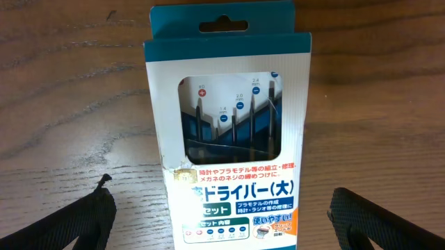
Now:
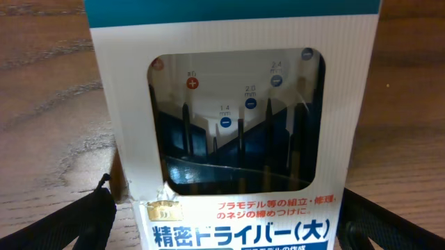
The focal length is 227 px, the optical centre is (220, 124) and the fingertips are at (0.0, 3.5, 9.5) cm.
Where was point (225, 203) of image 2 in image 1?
[224, 169]
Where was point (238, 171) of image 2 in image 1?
[233, 148]
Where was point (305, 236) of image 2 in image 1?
[278, 192]
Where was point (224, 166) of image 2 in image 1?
[223, 145]
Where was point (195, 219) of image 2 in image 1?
[205, 181]
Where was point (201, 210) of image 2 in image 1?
[209, 174]
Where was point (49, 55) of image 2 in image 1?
[104, 72]
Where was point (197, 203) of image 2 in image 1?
[206, 169]
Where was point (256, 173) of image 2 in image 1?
[245, 149]
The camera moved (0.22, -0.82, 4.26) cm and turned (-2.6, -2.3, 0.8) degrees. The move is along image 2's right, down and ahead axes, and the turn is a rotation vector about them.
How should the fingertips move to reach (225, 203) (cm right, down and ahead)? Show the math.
In image 1: (224, 169)
Lens distortion: small
With the camera's turn undone = (224, 169) rotated by (2.6, 2.3, -0.8) degrees = (234, 158)
Parallax in y = 158 - 203 = -45 px
Pixels from centre = 158 - 124 = 34 px
Depth = (focal length * move down - pixels from centre * move ahead) / parallax = (227 * (-0.82) - 34 * 4.26) / (-45) = (-186.14 - 144.84) / (-45) = -330.98 / (-45) = 7.4 cm
Right of the camera = (x - centre x) * depth / focal length = (225 - 220) * 7.4 / 227 = 0.2 cm
Down from the camera = (y - centre y) * depth / focal length = (203 - 124) * 7.4 / 227 = 2.6 cm
From the fingertips = (right, down, depth) - fingertips = (0.2, 2.6, 7.4) - (0.0, 3.5, 9.5) = (0.2, -0.9, -2.1) cm
Between the fingers? maybe
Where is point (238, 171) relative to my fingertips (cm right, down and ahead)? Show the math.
In image 1: (233, 148)
Lens distortion: small
With the camera's turn undone = (233, 148) rotated by (2.6, 2.3, -0.8) degrees = (242, 137)
Parallax in y = 137 - 171 = -34 px
Pixels from centre = 137 - 124 = 13 px
Depth = (focal length * move down - pixels from centre * move ahead) / parallax = (227 * (-0.82) - 13 * 4.26) / (-34) = (-186.14 - 55.38) / (-34) = -241.52 / (-34) = 7.1 cm
Right of the camera = (x - centre x) * depth / focal length = (238 - 220) * 7.1 / 227 = 0.6 cm
Down from the camera = (y - centre y) * depth / focal length = (171 - 124) * 7.1 / 227 = 1.5 cm
From the fingertips = (right, down, depth) - fingertips = (0.6, 1.5, 7.1) - (0.0, 3.5, 9.5) = (0.6, -2.0, -2.4) cm
Between the fingers? no
